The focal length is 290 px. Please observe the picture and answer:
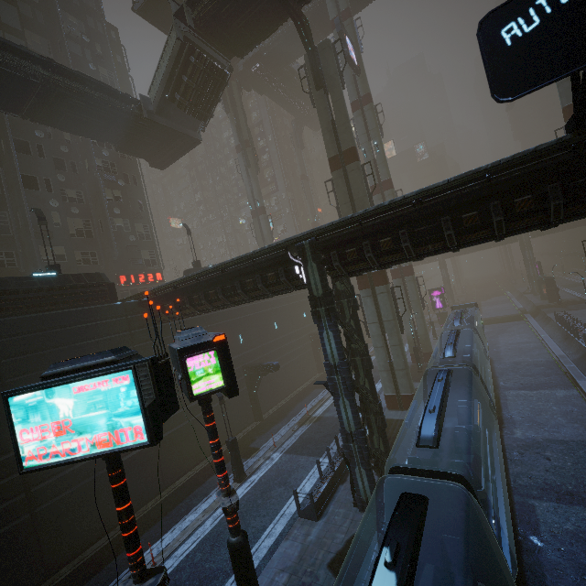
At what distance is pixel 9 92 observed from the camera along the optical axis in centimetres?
1816

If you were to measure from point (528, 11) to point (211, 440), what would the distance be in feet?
40.2

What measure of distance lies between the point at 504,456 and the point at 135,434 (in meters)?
18.7

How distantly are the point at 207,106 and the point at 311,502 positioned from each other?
27510 mm

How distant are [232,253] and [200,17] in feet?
163

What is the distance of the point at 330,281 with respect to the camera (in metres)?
43.7

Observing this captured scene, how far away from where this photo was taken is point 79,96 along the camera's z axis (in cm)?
1967

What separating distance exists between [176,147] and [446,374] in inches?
1108

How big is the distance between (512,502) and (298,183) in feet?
200

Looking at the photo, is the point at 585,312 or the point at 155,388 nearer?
the point at 155,388

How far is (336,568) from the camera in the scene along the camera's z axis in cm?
1051

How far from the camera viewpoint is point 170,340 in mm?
20375

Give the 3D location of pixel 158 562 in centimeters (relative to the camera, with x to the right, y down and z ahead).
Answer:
(-577, 1160, 1260)

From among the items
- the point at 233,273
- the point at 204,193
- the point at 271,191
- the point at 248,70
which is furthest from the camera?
the point at 204,193

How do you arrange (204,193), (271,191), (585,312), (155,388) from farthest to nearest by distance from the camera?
(204,193)
(271,191)
(585,312)
(155,388)

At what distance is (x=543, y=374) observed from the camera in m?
23.9

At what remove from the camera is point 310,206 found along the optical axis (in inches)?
2114

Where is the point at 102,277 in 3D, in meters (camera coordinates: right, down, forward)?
(-11.86, -0.94, 18.20)

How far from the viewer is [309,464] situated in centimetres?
1719

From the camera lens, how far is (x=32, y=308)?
1492 centimetres

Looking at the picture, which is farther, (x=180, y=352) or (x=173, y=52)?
(x=173, y=52)

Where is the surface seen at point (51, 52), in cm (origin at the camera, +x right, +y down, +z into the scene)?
(-2358, -2349, 2864)

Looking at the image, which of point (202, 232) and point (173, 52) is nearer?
point (173, 52)
